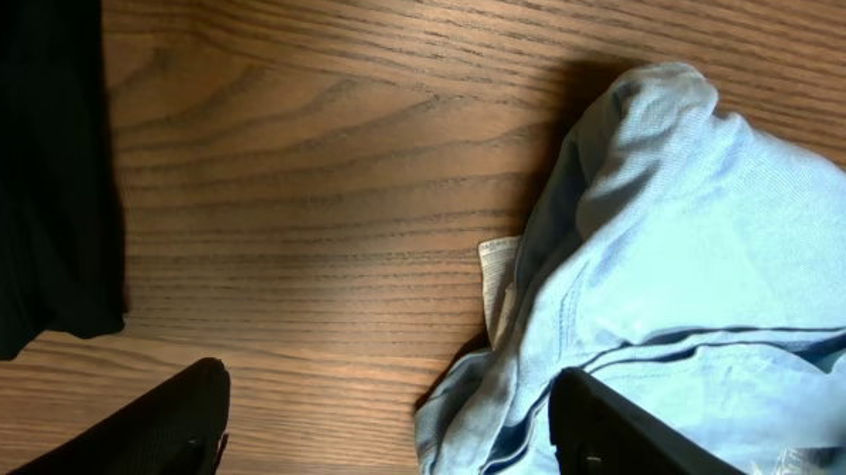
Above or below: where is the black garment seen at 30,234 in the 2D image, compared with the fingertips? Above
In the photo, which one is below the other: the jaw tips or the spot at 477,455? The spot at 477,455
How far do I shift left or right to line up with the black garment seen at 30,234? Left 4.6 in
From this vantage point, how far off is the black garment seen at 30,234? About 5.9 in
